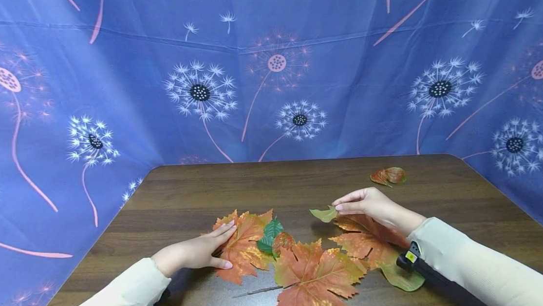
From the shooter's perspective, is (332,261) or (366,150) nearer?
(332,261)

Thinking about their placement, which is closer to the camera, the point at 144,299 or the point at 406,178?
the point at 144,299

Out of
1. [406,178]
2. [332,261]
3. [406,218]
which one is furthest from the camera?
[406,178]

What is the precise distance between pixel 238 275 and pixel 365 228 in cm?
29.4

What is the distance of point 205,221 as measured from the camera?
0.56 metres

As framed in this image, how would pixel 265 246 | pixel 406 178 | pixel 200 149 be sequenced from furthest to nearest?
1. pixel 200 149
2. pixel 406 178
3. pixel 265 246

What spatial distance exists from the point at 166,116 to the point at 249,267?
48.5 cm

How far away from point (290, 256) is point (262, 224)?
11.0cm

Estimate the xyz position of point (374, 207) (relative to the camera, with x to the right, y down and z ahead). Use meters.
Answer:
(0.192, 0.113, 0.416)

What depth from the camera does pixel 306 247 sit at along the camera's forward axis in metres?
0.47

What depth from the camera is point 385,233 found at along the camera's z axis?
0.49 metres

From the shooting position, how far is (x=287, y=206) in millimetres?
591

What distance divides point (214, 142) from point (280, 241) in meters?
0.39

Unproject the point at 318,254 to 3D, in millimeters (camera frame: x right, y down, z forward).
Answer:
(96, 230, 457)

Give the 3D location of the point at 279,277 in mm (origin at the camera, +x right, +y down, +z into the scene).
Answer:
(15, 263, 425)

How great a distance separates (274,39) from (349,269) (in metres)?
0.54

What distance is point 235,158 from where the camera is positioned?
0.75 m

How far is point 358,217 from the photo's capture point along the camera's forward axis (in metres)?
0.53

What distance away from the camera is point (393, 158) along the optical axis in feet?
2.49

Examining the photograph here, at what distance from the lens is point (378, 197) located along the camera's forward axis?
43.4cm

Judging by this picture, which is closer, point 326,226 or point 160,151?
point 326,226

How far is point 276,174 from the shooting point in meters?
0.71

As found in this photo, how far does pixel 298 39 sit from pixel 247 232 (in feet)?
1.59
